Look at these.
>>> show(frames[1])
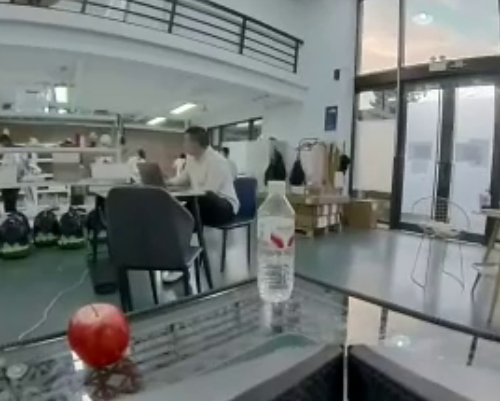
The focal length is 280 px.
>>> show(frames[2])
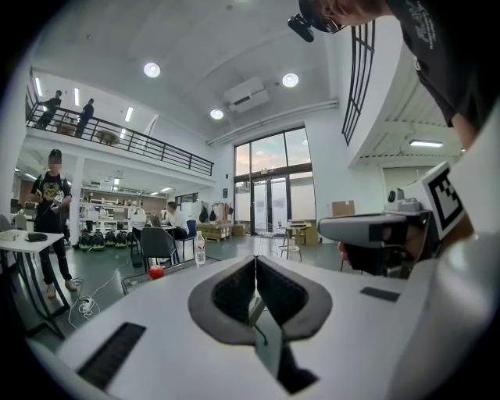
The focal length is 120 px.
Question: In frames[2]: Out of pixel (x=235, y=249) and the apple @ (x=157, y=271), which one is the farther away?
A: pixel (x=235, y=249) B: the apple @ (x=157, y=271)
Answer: A

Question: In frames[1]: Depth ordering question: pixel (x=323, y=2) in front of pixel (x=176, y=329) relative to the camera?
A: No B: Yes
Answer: A

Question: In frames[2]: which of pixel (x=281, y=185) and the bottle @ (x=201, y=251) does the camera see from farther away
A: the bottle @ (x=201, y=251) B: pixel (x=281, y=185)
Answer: B

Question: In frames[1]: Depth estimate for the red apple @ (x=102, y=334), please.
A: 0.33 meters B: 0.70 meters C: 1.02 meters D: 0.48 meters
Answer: A

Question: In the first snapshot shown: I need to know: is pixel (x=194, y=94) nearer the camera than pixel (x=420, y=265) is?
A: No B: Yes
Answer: A

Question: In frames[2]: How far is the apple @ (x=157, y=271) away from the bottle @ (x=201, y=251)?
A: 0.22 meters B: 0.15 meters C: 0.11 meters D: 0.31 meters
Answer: D

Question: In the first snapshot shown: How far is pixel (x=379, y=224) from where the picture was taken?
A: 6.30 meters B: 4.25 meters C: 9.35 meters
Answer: B

